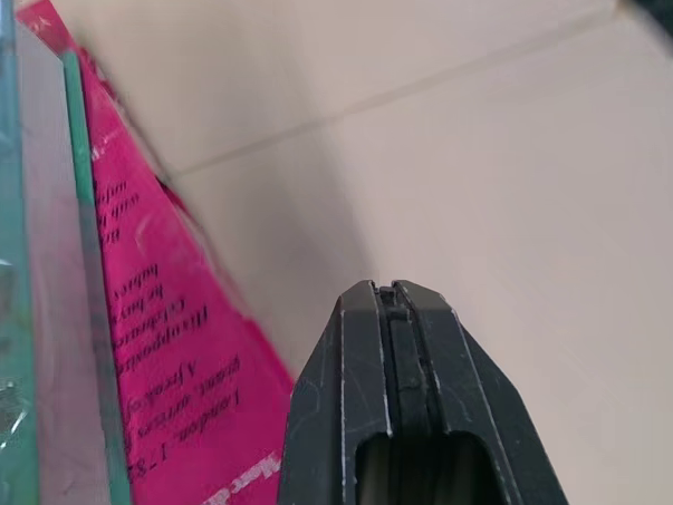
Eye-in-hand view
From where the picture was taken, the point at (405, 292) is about 83 mm away.
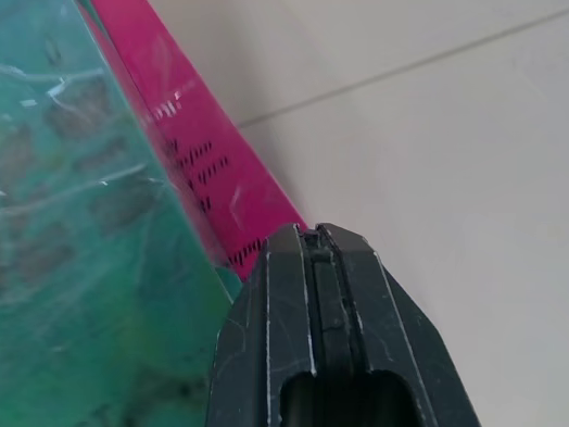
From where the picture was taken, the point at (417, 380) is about 58 mm away.
